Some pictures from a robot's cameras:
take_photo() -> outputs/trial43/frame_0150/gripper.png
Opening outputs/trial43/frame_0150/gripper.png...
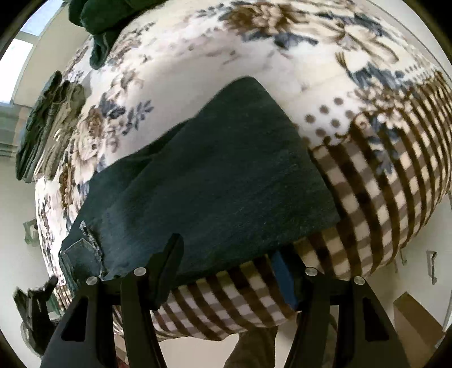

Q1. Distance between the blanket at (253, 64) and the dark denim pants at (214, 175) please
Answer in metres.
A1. 0.153 m

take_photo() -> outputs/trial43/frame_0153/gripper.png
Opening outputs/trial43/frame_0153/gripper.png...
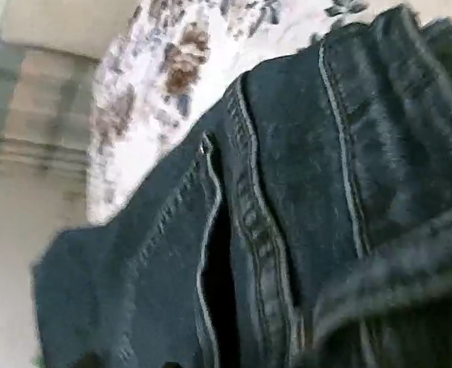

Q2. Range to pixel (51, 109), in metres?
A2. 1.543 m

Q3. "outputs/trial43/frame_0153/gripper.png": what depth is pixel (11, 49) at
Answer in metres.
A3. 1.230 m

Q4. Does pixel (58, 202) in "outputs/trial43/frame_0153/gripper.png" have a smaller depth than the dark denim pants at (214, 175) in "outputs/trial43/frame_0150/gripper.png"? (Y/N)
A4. N

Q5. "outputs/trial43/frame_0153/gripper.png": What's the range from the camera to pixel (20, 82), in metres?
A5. 1.358 m

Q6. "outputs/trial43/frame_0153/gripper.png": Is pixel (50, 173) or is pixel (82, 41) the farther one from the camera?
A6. pixel (50, 173)

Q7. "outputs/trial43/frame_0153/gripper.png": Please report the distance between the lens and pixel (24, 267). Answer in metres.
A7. 1.735 m

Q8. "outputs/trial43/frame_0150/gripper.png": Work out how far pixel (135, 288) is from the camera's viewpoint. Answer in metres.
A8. 0.063 m

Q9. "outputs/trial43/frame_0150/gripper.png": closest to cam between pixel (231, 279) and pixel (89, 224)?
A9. pixel (231, 279)

